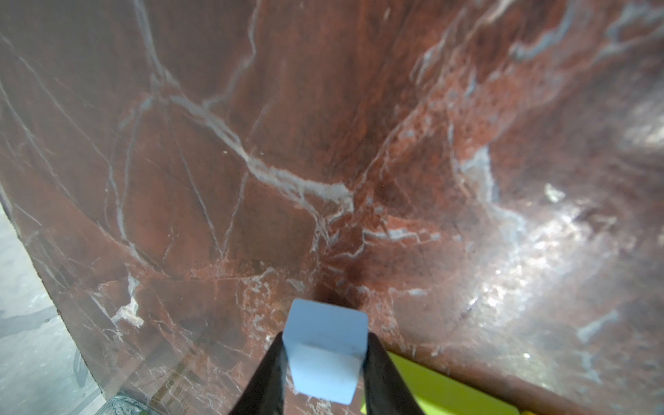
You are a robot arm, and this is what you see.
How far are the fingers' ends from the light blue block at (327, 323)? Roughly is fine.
0.02m.

